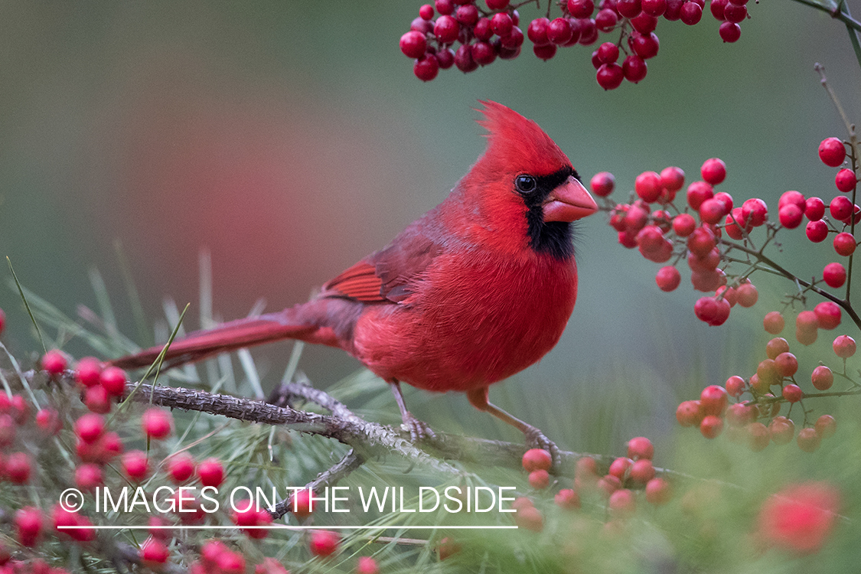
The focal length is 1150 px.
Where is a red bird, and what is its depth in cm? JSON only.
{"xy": [447, 281], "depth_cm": 50.6}
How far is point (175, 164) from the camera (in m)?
0.69
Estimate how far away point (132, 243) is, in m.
0.70
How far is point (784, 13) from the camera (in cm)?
65.1
